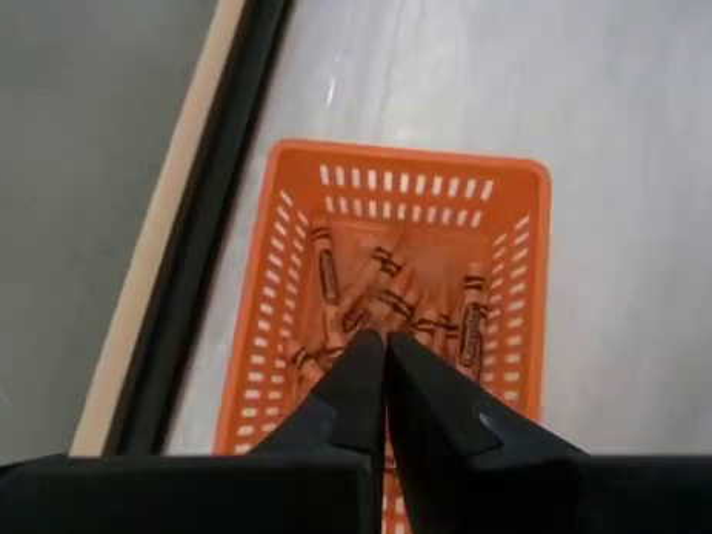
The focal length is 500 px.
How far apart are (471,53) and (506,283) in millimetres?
145

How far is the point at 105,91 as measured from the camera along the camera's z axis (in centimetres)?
105.5

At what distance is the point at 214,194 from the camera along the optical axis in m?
0.261

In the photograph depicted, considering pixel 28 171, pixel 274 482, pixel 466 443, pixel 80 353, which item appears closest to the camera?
pixel 274 482

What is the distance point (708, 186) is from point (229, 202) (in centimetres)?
24.5

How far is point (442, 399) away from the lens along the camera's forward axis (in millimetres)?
73

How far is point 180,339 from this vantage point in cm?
24.6

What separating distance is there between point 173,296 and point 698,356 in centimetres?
25.2

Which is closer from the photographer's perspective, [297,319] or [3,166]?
[297,319]

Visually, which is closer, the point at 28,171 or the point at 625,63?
the point at 625,63

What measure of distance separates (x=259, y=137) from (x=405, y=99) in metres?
0.085

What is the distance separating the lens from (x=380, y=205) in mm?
242

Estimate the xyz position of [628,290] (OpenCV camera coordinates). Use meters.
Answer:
(0.130, 0.011, 0.243)

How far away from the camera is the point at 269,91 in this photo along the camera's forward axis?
290 mm

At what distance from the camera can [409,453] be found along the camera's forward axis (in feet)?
0.269

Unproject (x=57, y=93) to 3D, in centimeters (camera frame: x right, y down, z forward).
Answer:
(-65.5, -38.1, 106.0)

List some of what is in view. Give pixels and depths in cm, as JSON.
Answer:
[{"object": "orange-red crayons", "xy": [375, 290], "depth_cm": 23.9}]

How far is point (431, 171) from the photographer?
21.0 centimetres
